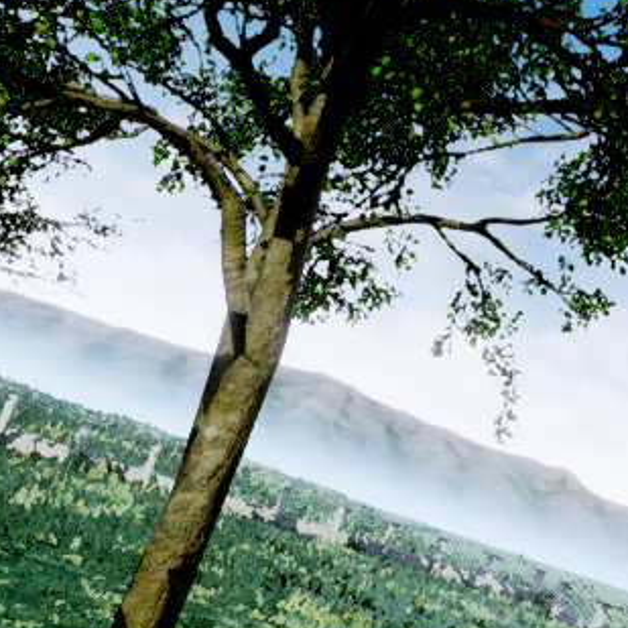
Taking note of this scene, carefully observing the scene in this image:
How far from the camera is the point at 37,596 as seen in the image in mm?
14196

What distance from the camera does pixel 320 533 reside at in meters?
32.2

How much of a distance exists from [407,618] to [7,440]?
19.1 metres

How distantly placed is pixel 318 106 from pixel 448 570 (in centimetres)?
2990

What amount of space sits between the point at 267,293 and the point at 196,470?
2480 millimetres

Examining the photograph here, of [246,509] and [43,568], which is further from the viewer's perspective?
[246,509]

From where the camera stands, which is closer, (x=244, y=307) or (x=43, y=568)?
(x=244, y=307)

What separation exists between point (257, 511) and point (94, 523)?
477 inches

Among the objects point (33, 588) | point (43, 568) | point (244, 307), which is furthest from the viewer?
point (43, 568)

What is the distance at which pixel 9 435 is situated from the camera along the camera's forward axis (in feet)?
97.7

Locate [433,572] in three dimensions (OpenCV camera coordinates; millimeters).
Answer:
(6348, 13495, 32405)

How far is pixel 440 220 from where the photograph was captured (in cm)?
2562

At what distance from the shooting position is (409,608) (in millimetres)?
23075

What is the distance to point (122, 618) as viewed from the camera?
25.4ft

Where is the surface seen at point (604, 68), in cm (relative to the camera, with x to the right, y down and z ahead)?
(366, -304, 800)

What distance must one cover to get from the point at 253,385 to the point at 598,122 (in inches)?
238

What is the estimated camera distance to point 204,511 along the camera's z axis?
8111 millimetres

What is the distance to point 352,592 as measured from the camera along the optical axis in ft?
78.9

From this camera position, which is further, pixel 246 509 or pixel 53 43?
pixel 246 509

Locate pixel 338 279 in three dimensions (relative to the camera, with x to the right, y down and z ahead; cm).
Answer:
(137, -154, 3157)

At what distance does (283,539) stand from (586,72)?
25198mm

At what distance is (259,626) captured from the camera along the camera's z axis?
16.7 m

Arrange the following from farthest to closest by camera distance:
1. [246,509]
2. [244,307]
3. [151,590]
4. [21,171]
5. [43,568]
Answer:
[246,509] > [21,171] > [43,568] > [244,307] > [151,590]
